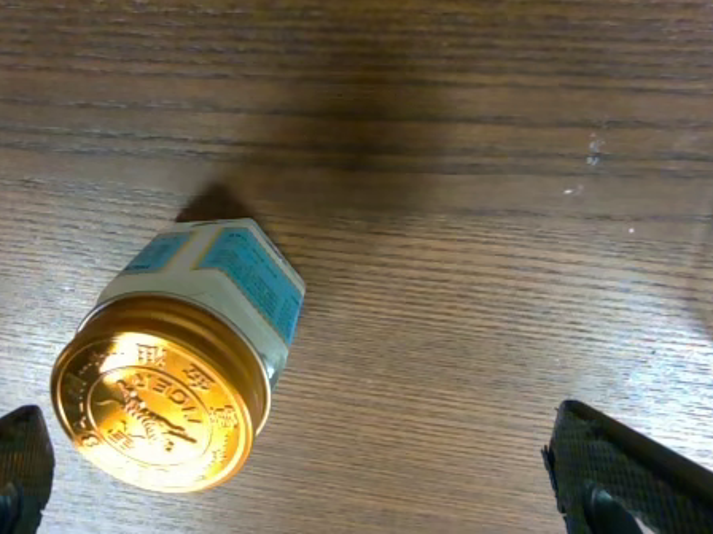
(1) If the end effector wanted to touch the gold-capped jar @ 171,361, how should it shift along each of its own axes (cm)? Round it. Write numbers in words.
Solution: left by two centimetres, then up by two centimetres, then back by zero centimetres
